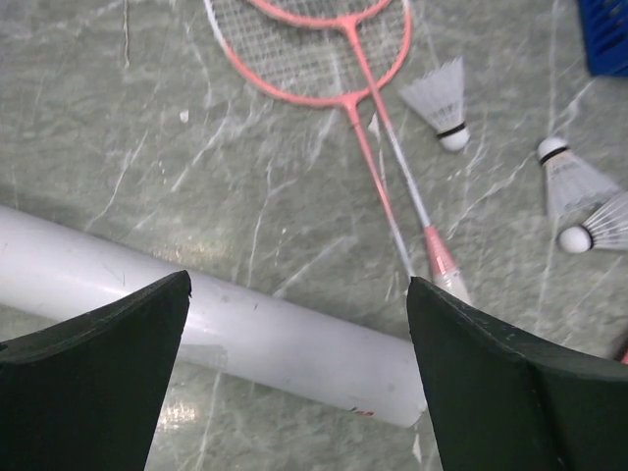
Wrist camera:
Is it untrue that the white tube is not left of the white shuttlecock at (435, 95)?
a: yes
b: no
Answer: a: yes
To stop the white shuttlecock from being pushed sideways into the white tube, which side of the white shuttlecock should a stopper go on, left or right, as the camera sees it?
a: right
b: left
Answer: b: left
